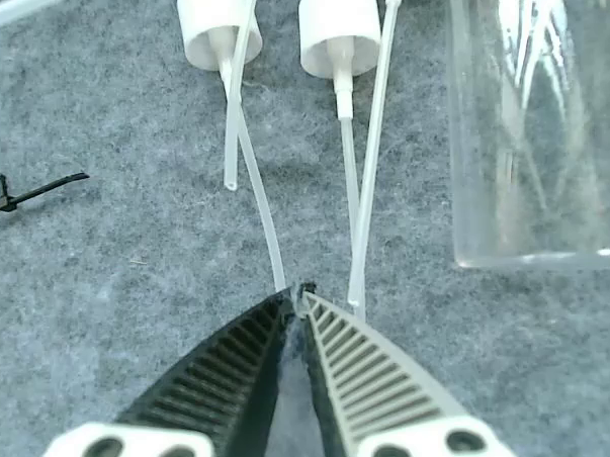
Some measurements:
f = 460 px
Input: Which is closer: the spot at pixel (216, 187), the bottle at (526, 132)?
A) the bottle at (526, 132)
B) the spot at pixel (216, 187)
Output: A
